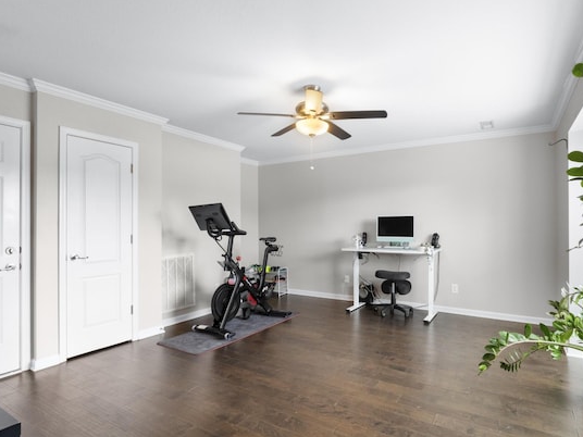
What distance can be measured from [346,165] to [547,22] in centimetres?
361

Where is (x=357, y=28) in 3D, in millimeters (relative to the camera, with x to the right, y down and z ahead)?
(433, -1238, 2193)

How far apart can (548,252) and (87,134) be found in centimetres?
534

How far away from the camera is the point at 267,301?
508cm

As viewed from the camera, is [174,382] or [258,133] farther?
[258,133]

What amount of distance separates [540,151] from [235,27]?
3.96 metres

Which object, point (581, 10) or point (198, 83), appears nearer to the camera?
point (581, 10)

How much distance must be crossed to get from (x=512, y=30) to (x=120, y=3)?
2.44 m

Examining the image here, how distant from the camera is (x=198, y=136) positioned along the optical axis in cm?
480

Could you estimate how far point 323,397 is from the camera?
2471 millimetres

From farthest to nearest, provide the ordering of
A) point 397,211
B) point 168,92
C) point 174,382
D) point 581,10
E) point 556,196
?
point 397,211 > point 556,196 > point 168,92 > point 174,382 > point 581,10

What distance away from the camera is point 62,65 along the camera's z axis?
281 centimetres

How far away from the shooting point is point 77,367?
3.12 metres

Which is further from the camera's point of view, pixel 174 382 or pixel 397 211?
pixel 397 211

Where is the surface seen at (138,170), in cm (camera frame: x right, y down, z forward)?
(-170, -54, 389)

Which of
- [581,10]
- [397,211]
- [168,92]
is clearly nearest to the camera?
[581,10]

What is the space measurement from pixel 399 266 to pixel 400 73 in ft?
10.0

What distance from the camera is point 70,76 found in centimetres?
299

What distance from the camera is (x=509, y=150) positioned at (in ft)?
14.0

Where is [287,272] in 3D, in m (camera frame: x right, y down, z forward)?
(-0.06, 0.98, 6.15)

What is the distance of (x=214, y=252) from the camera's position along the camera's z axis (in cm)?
507

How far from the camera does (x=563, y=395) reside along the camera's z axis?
93.1 inches

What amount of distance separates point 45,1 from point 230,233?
257 centimetres
